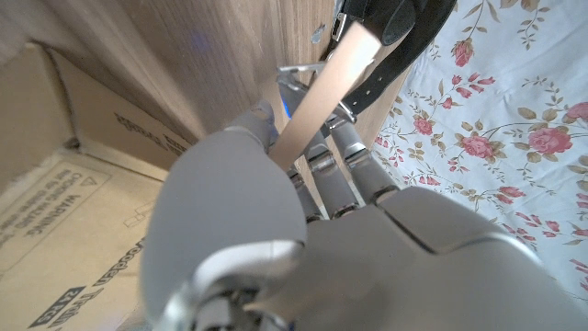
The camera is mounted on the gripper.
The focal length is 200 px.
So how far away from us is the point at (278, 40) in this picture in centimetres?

About 18 cm

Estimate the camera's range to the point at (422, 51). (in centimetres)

About 25 cm

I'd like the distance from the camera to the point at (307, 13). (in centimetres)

About 18 cm

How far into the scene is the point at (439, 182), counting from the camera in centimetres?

About 60 cm

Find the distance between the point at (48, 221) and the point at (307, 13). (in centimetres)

About 21 cm

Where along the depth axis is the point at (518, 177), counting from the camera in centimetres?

About 43 cm

